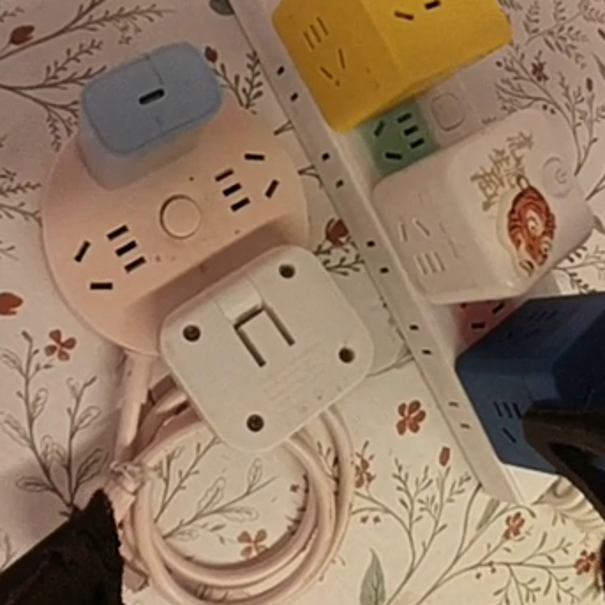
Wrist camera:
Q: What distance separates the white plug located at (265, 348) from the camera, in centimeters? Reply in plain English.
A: The white plug located at (265, 348) is at a depth of 19.6 centimeters.
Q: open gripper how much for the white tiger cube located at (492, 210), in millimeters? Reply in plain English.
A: For the white tiger cube located at (492, 210), the width is 74 millimeters.
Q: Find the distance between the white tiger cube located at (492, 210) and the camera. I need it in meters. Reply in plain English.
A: Seen from the camera, the white tiger cube located at (492, 210) lies at a depth of 0.198 meters.
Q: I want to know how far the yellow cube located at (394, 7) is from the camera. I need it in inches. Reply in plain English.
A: The yellow cube located at (394, 7) sits 7.7 inches from the camera.
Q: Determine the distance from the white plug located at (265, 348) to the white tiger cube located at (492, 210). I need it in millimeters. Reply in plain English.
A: In the real scene, the white plug located at (265, 348) and the white tiger cube located at (492, 210) are separated by 89 millimeters, point to point.
